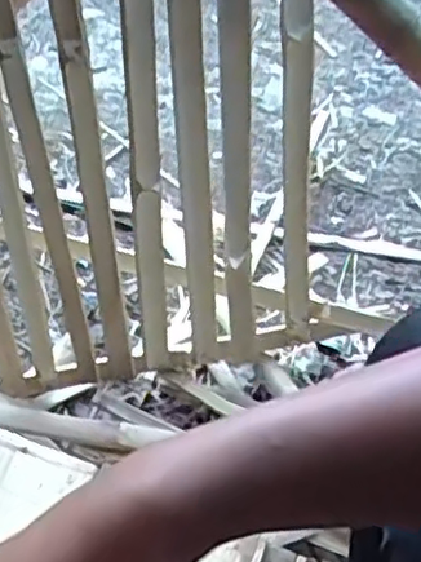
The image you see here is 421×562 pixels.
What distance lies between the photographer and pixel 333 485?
13.16 inches

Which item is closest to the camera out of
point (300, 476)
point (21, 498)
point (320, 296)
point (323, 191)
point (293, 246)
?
point (300, 476)

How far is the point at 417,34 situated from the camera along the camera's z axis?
0.758m

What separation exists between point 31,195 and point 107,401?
9.85 inches

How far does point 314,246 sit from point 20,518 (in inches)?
32.49

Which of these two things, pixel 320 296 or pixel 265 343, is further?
pixel 320 296

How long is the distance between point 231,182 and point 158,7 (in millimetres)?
201

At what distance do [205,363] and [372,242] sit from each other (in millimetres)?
394

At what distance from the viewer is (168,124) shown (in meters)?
0.810

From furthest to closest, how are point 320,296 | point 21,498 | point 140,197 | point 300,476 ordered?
point 320,296 > point 140,197 > point 21,498 > point 300,476

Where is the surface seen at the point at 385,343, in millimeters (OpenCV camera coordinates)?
(105, 38, 507)

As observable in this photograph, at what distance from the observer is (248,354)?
3.312ft

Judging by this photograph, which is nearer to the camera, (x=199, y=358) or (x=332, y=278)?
(x=199, y=358)

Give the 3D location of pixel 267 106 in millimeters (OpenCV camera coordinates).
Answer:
(102, -314, 1541)

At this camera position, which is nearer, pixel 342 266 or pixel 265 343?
pixel 265 343

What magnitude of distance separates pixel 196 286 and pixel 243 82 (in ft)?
0.781

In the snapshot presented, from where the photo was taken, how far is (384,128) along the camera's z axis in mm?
1501

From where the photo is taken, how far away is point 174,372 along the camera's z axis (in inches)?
39.50

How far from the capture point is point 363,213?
1329 millimetres

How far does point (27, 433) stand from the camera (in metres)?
0.896

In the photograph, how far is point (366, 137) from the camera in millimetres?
1477

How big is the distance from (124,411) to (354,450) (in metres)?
0.625

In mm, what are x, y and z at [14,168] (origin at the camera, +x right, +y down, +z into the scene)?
(-197, -113, 828)
